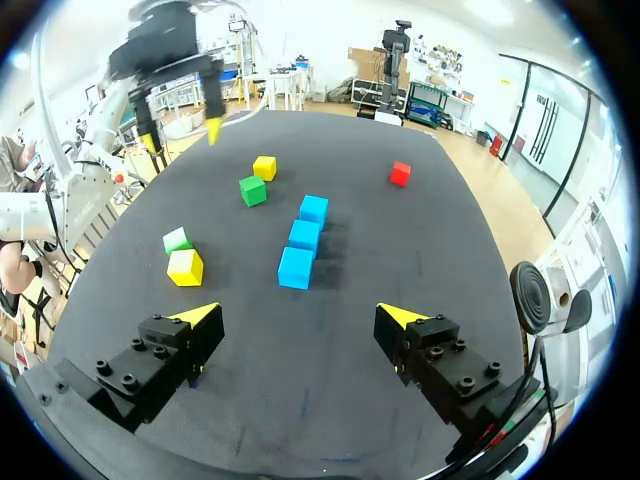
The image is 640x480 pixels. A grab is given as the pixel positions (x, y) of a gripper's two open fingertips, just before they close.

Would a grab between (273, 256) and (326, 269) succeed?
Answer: Yes

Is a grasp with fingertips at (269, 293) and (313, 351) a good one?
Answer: No

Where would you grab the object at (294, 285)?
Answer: [[272, 269], [321, 277]]

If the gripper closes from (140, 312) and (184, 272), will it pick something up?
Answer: No

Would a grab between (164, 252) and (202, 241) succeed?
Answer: Yes

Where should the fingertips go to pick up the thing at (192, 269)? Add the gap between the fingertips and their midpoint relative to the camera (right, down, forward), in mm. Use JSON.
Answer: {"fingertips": [[160, 273], [215, 247]], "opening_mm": 78, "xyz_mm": [-141, 34, 221]}

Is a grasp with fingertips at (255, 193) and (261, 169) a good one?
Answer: No

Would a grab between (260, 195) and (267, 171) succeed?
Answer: No

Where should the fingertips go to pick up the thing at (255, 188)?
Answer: [[237, 201], [269, 188]]

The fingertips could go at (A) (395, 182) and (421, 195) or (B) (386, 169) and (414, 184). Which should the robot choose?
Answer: B

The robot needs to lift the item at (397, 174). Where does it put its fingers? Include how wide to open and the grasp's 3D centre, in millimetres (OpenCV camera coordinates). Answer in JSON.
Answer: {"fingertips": [[386, 172], [412, 182]], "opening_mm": 52, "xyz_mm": [171, -100, 350]}

